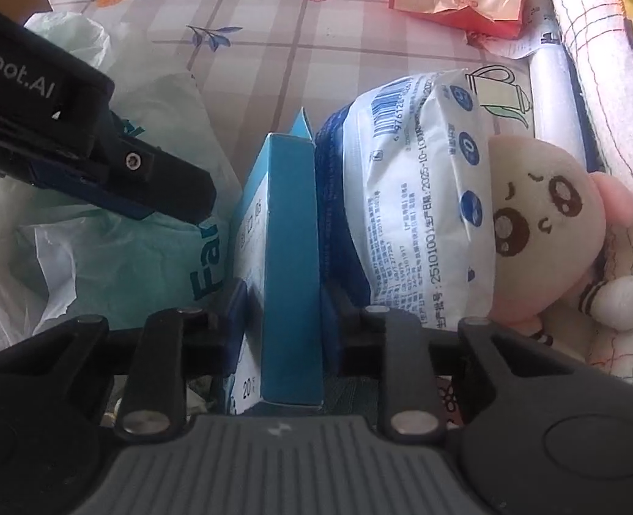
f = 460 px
Please tell me the depth of pixel (x=52, y=308) as seen from the camera. Roughly is fine.
Answer:
Approx. 15 cm
What's the z-distance of pixel (x=597, y=45) from the camera? Roughly is fine.
Answer:
Approx. 24 cm
Estimate depth: pixel (x=404, y=113). Roughly is fine.
Answer:
Approx. 17 cm
Of the two, pixel (x=263, y=285) and pixel (x=566, y=290), which one is farther back?
Answer:
Pixel (x=566, y=290)
